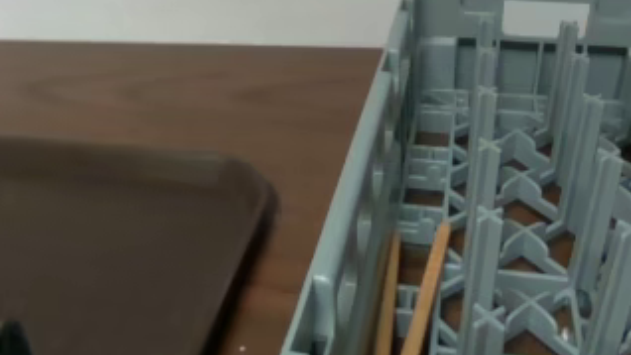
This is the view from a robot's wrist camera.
depth to the spot at column 143, row 165: 43.7 centimeters.
shallower of the spot at column 249, row 125 and the spot at column 177, row 300: The spot at column 177, row 300.
excess range of the spot at column 302, row 58 relative to the spot at column 630, row 118: 15.3 centimeters.
the spot at column 131, row 165 depth value: 43.8 centimeters.
the spot at column 443, row 169 depth: 40.3 centimeters.
3D distance between the spot at column 131, row 165 and the spot at column 443, row 169: 20.6 centimeters.
